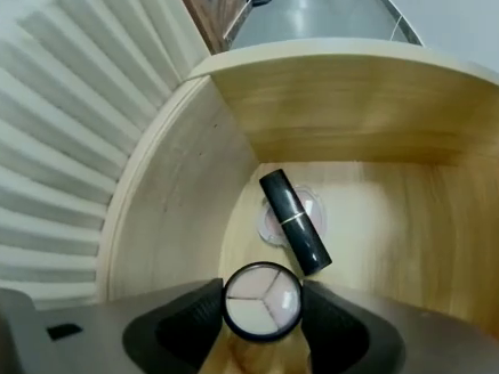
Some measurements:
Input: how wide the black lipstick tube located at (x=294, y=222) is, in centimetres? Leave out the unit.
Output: 2.0
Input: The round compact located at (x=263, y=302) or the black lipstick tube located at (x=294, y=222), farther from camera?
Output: black lipstick tube
